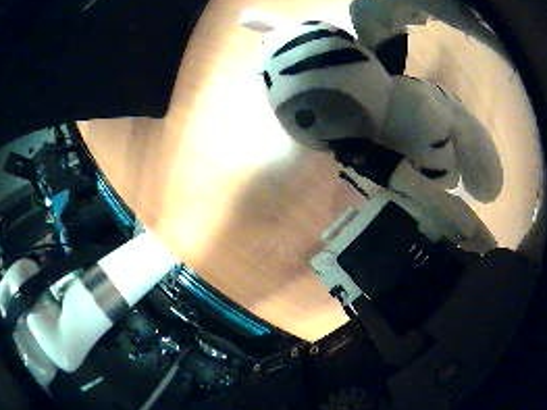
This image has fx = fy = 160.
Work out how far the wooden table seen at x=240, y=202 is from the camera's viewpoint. 14.5 cm.
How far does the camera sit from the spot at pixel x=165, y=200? 17.0 cm.
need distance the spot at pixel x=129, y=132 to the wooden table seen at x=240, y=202 19.0 cm.
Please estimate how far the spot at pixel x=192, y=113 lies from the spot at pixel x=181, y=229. 14.0 cm.
